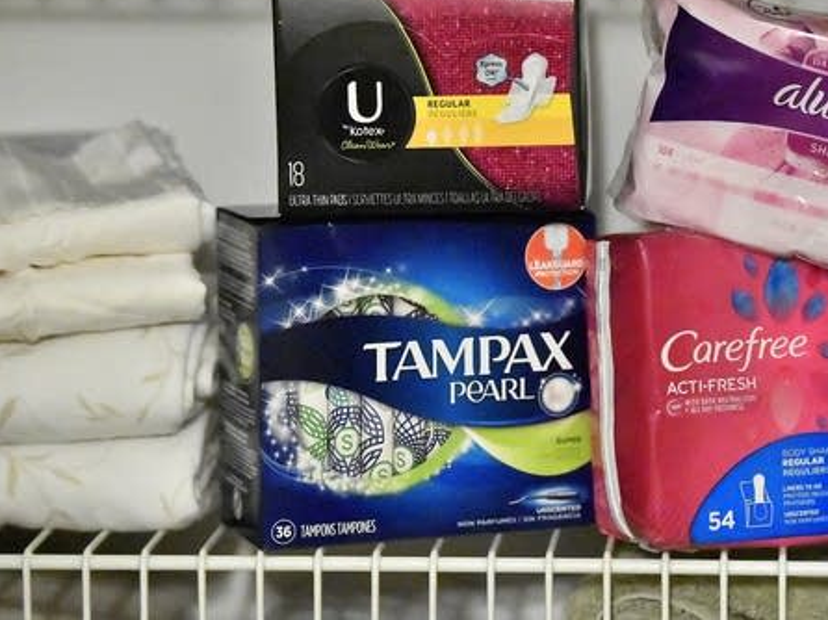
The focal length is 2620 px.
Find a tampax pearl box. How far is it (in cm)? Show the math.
Location: (403, 377)
Edge pixels: (221, 388), (585, 366)
Span in the image = √((585 - 221)² + (388 - 366)²) = 365 px
Real span ≈ 16.0 cm
Depth = focal length × real span / span in the image = 2620 × 16.0 / 365 = 114.8 cm
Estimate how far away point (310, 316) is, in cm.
113.8
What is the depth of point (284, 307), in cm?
113.4
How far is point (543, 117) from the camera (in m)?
1.138
